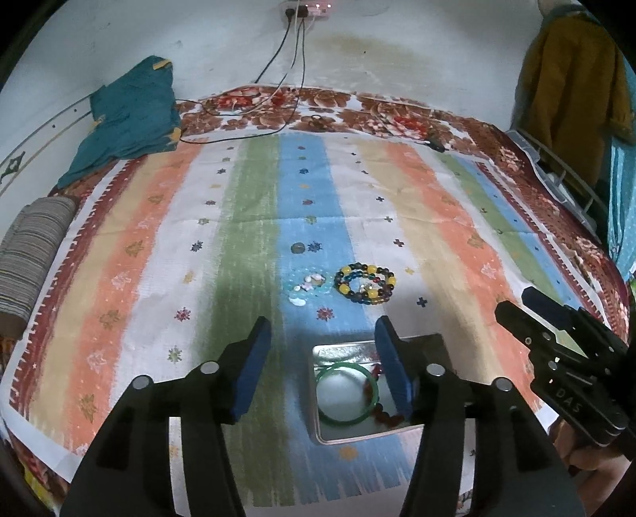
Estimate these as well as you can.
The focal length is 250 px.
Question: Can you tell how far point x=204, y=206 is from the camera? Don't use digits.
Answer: Forty-one centimetres.

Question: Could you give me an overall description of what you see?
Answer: I see a bed covered with a striped, patterned cloth, with beaded bracelets lying on it and a shiny metal tray holding a green ring-shaped item and dark red beads. Black gripper jaws reach in from the bottom and right edges. Around the bed are a teal cloth, a striped pillow, hanging clothes and a wall socket with cables.

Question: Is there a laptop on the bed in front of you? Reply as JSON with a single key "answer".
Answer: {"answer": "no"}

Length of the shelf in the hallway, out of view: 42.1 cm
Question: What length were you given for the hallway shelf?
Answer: The hallway shelf's length was given as 42.1 cm.

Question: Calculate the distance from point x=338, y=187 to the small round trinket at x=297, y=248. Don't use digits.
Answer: Nineteen centimetres.

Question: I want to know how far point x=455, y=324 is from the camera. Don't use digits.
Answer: Thirty-one centimetres.

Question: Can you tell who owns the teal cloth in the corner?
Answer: I can't tell who owns it from the photo.

